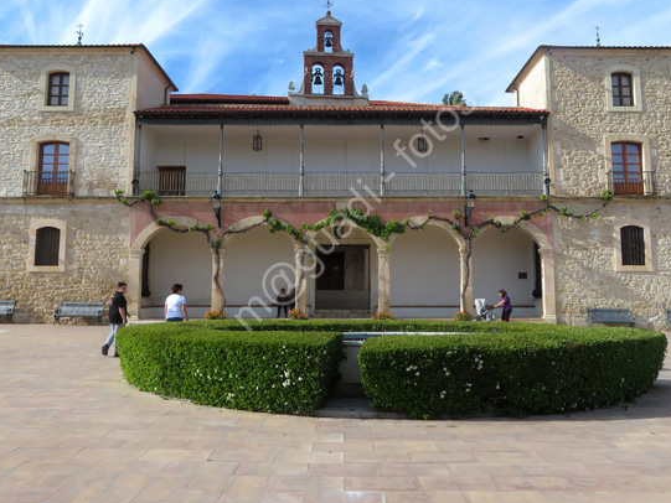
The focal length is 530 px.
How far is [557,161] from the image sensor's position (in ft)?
54.9

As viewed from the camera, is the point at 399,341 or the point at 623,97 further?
the point at 623,97

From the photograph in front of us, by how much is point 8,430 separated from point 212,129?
14.4 metres

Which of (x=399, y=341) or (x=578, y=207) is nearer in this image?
(x=399, y=341)

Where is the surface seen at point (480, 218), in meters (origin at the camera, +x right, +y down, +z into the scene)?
(4.67, -1.07, 16.70)

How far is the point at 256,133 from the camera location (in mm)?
18349

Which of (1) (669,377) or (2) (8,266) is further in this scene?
(2) (8,266)

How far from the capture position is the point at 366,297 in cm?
1904

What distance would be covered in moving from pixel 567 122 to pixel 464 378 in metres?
13.8

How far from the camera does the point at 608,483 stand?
399 centimetres

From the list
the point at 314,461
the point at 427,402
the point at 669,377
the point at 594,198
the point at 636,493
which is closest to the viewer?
the point at 636,493

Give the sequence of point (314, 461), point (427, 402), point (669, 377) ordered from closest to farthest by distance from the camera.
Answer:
point (314, 461) → point (427, 402) → point (669, 377)

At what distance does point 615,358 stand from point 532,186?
1218 cm

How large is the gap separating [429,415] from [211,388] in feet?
8.34

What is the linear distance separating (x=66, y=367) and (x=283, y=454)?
6036mm

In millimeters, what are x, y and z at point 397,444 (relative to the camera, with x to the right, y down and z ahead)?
(585, 1787, 5005)

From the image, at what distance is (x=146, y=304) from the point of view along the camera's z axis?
1783 centimetres

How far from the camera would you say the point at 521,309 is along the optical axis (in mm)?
17968

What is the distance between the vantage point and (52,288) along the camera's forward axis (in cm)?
1707

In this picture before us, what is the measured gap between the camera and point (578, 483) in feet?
13.1

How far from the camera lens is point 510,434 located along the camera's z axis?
210 inches

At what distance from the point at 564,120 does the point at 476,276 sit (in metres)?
5.97

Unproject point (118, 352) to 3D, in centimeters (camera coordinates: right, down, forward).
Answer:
(-328, 152, 825)
